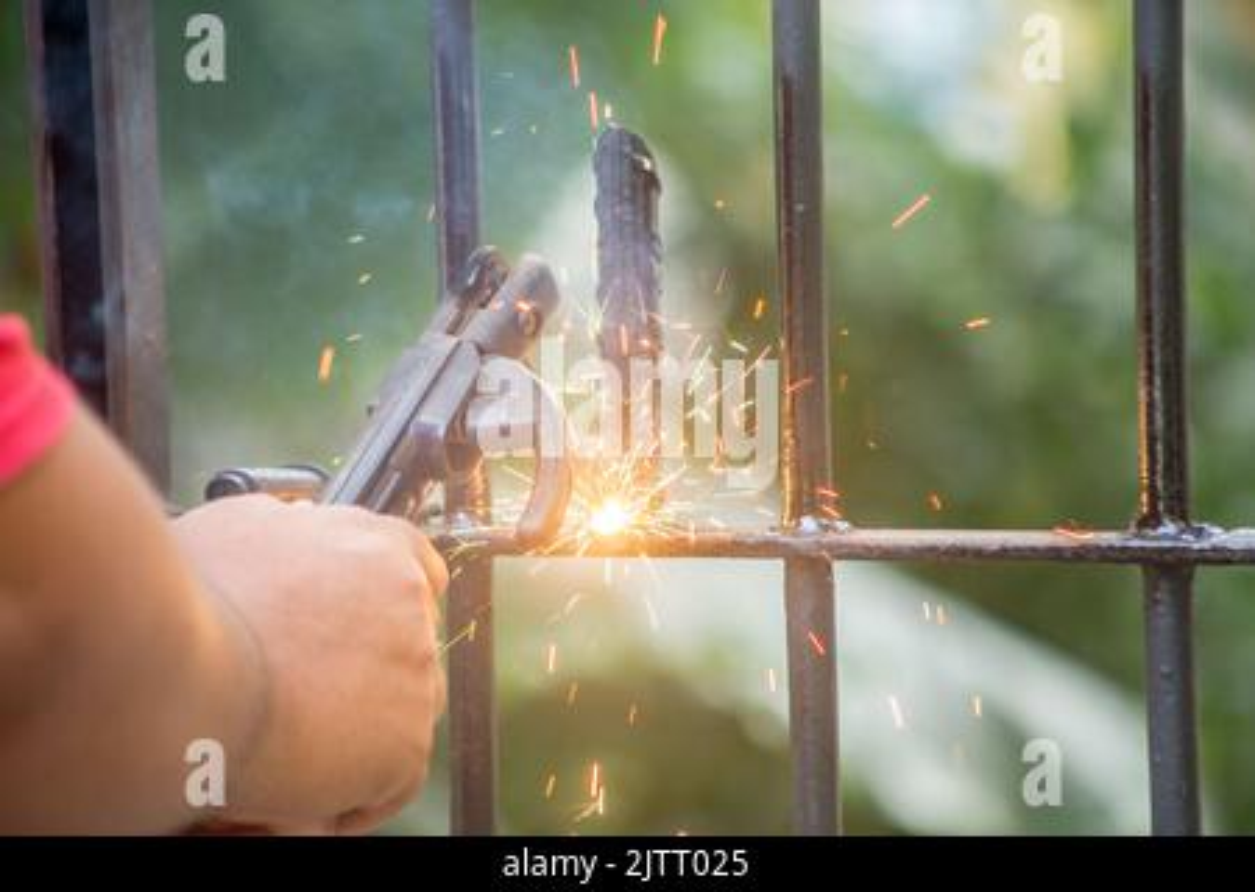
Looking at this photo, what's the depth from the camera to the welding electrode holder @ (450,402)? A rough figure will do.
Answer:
The welding electrode holder @ (450,402) sits about 0.65 m away.
